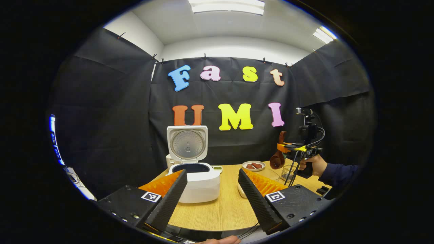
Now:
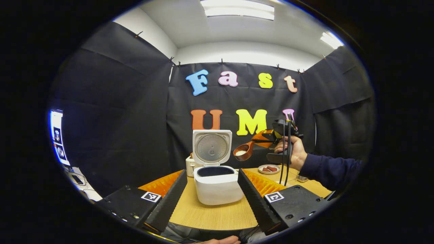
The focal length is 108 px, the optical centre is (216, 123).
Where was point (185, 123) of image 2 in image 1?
[167, 120]
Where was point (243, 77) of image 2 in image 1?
[226, 71]
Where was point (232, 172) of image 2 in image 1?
[208, 169]
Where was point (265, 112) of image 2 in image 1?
[249, 106]
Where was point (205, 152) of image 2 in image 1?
[181, 149]
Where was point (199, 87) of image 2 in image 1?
[180, 82]
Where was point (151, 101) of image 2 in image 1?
[132, 99]
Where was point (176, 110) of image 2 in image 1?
[158, 107]
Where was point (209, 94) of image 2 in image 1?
[190, 89]
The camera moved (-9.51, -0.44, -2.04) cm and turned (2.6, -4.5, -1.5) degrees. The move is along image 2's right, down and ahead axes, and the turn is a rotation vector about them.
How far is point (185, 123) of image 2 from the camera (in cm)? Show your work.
Match in image 1: (167, 120)
Lens distortion: small
With the camera's turn undone = (167, 120) rotated by (-2.6, 4.5, 1.5) degrees = (177, 124)
Shift in x = 177 − 185 = -8 px, too small to triangulate
Depth by eye ≈ 103.5 cm
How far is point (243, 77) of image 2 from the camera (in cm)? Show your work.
Match in image 1: (226, 71)
Lens distortion: too large to triangulate
Depth by eye ≈ 110.7 cm
